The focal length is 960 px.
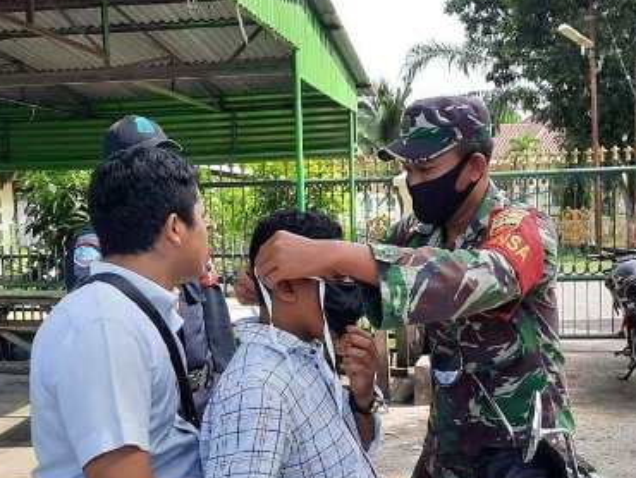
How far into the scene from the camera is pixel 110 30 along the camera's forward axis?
24.8 ft

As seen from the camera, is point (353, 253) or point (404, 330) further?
point (404, 330)

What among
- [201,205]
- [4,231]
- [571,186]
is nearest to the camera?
[201,205]

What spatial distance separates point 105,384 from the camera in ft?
4.76

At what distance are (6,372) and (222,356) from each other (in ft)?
16.6

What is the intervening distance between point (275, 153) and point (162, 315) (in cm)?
844

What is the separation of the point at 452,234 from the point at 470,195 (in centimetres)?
12

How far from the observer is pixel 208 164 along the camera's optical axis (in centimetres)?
1029

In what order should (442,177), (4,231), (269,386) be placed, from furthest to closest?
(4,231), (442,177), (269,386)

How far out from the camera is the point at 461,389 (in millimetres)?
2219

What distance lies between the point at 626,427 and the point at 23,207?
12585 millimetres

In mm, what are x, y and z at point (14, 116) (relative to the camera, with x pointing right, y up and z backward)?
(-3278, 1325, -10631)

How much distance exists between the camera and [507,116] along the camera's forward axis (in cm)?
2472

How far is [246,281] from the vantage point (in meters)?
1.79

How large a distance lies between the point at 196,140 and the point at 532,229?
8.40 m

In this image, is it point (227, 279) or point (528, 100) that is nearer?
point (227, 279)

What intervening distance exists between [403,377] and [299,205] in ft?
4.98

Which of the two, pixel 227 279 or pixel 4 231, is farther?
pixel 4 231

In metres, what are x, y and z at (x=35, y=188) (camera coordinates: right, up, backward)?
(-4.07, 0.73, -14.11)

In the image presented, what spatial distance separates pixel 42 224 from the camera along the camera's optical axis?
1377 cm

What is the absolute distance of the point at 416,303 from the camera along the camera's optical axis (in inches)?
68.8

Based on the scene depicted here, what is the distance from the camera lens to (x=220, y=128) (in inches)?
397

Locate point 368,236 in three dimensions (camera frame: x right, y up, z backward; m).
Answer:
(0.54, 0.03, -10.21)
